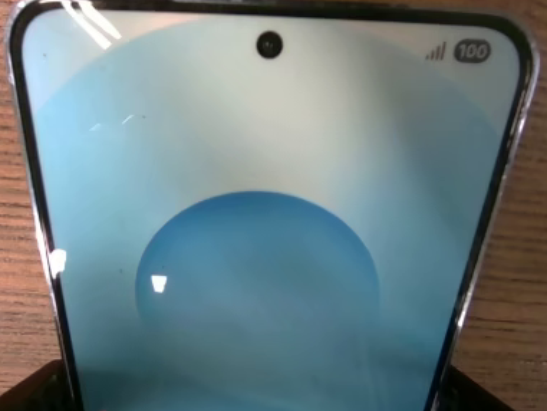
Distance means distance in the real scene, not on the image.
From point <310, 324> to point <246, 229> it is 20 mm.
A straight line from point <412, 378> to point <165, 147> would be 58 mm long.
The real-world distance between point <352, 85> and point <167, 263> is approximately 38 mm.
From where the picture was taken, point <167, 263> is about 72 mm away.
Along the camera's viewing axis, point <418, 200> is 69 mm out.
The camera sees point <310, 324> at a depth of 77 mm.
